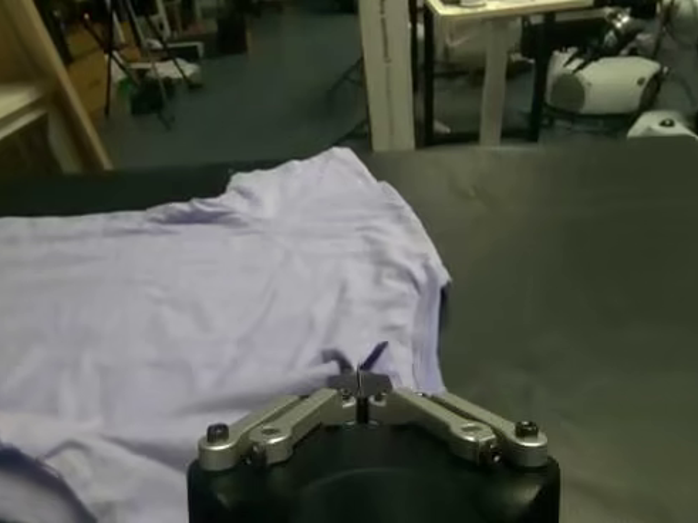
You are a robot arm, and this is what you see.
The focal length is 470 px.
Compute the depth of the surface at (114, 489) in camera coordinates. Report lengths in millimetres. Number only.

251

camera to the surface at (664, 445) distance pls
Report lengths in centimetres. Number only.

24.4

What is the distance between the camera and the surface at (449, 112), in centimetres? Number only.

277.4

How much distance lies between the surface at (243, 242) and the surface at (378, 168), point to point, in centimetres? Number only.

18.3

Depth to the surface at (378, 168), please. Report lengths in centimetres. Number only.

52.8

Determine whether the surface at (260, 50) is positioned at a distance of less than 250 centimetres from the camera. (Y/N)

N

